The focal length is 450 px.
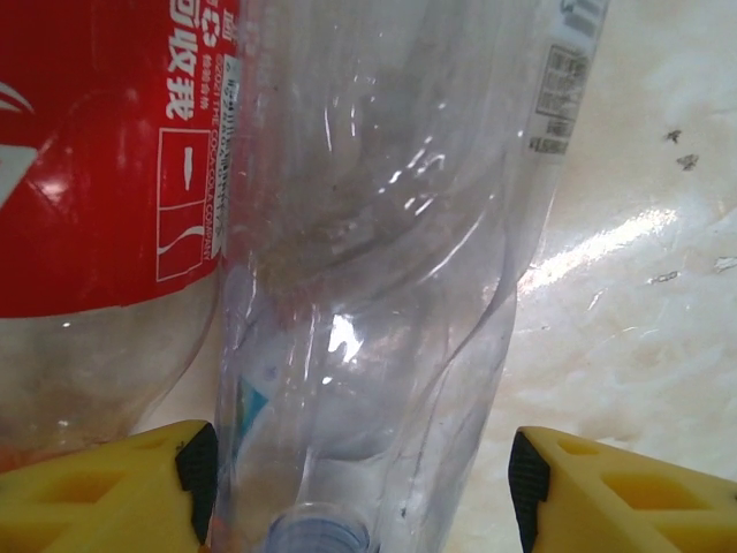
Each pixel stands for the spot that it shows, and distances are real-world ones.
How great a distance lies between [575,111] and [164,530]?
119mm

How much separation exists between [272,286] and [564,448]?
77mm

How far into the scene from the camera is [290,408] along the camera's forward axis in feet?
0.43

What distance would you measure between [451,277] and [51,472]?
0.303 ft

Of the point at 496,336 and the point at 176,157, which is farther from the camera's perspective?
the point at 496,336

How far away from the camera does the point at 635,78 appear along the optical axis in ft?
0.34

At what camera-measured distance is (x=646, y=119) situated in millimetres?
107

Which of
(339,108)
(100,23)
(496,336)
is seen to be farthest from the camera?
(496,336)

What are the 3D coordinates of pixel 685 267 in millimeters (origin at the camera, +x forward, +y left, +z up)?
(120, -87, 3)

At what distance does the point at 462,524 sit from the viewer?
14.9cm

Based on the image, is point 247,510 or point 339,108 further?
point 247,510

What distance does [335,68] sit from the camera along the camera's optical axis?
0.10 m

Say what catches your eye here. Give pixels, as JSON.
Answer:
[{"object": "clear crushed bottle", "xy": [380, 289]}]

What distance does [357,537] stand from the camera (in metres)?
0.14

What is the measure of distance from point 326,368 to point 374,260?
3.4cm

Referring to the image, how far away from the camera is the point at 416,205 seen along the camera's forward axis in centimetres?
11.2

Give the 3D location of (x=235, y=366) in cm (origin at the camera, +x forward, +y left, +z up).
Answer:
(12.6, 3.5, -2.4)

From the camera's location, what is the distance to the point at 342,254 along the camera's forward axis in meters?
0.12
